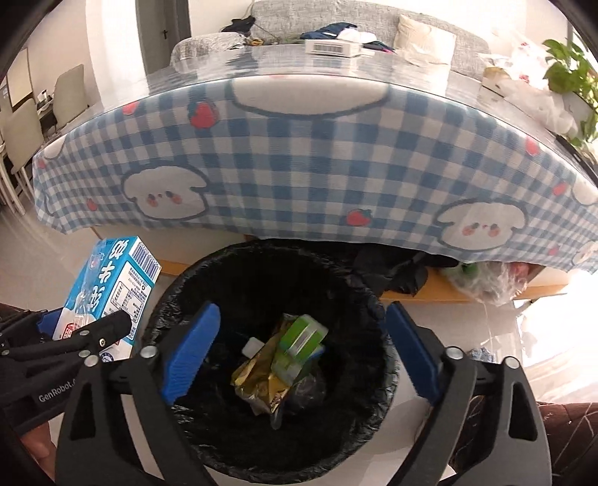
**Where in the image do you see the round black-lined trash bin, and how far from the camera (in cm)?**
(373,298), 24.0 centimetres

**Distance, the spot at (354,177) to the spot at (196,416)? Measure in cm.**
29.5 centimetres

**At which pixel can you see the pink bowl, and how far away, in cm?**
not in this picture

